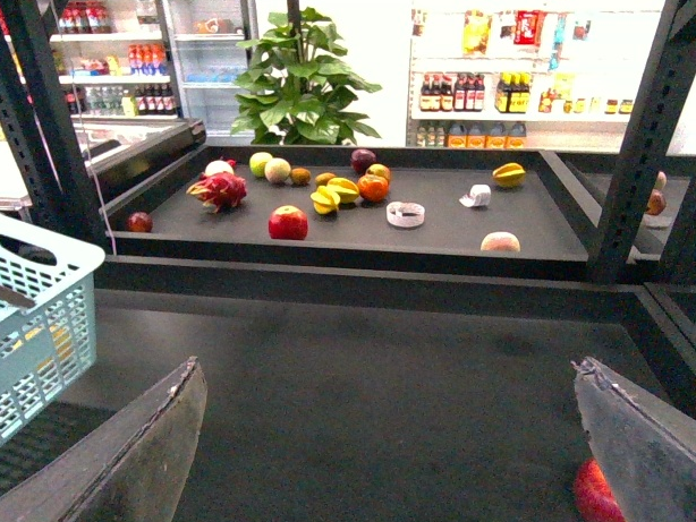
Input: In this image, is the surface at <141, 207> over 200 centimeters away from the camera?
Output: Nope
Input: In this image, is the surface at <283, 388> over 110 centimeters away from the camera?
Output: Nope
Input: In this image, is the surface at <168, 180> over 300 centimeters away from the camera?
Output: Nope
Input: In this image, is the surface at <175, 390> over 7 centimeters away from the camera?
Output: Yep
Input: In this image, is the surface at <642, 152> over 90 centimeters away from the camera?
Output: Nope
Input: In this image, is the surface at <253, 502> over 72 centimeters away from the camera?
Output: Nope
